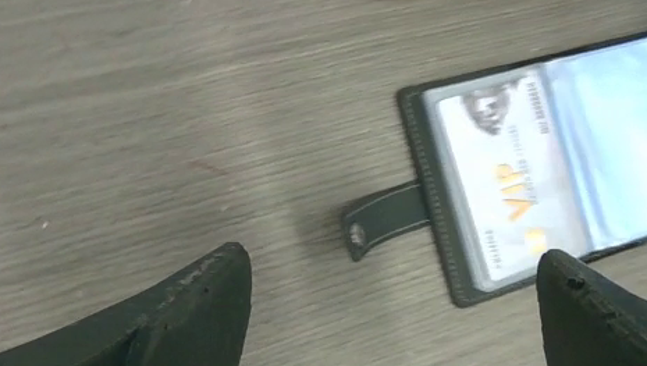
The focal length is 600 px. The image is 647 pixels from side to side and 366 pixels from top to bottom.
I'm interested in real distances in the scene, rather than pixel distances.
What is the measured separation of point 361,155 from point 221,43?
0.076 metres

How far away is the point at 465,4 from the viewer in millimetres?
281

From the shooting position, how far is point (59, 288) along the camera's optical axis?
24.9 centimetres

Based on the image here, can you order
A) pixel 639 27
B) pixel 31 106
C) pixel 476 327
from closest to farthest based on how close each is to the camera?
pixel 31 106, pixel 476 327, pixel 639 27

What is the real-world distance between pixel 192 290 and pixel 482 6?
22.0cm

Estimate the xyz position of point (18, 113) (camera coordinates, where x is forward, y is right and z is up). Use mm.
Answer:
(251, -117, 27)

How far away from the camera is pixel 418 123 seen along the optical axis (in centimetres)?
27.0

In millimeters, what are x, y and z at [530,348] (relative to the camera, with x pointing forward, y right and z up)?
(275, 99, -79)

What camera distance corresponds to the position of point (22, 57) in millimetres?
252

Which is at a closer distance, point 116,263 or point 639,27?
point 116,263

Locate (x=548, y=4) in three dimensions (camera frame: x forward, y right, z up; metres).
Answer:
(0.288, 0.112, 0.089)

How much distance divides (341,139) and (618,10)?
0.530 feet

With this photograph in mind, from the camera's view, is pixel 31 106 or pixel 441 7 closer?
pixel 31 106

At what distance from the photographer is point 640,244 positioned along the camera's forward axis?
280mm

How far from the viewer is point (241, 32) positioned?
26.5 centimetres

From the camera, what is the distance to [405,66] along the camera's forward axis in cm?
27.5

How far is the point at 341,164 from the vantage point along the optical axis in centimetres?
26.8

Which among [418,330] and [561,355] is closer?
[561,355]

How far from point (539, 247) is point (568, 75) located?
0.277 ft

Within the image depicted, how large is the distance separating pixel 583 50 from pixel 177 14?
19.2 cm

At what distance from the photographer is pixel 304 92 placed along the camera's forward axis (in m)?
0.267

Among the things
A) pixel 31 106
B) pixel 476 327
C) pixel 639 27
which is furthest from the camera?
pixel 639 27

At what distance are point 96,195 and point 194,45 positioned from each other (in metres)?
0.073
